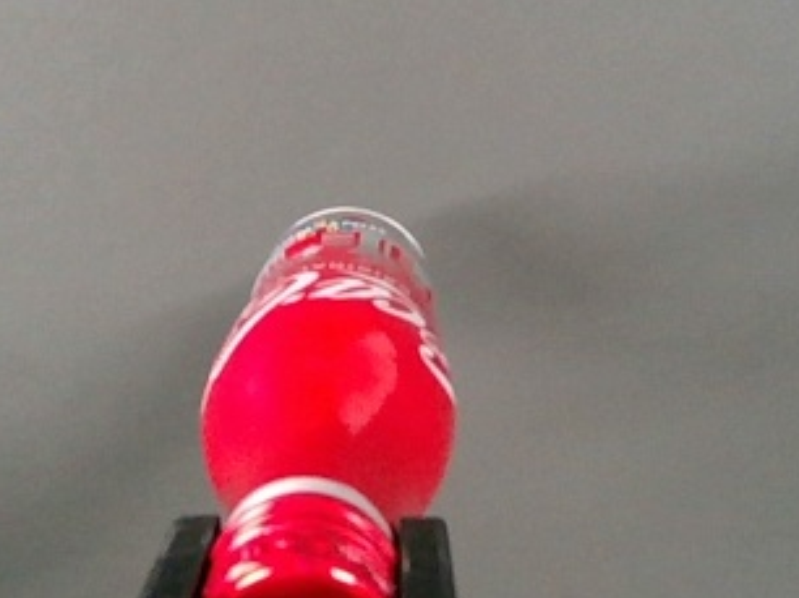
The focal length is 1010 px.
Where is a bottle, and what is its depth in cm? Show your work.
Position in the image: (327, 398)
Endpoints: (210, 471), (442, 471)
Size in the image = 442 − 210 = 232 px
Physical size ≈ 4.2 cm
Distance from the camera = focal length × physical size / size in the image = 1010 × 4.2 / 232 = 18.3 cm
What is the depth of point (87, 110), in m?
0.398
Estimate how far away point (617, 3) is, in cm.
40.3
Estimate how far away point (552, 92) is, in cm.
40.7
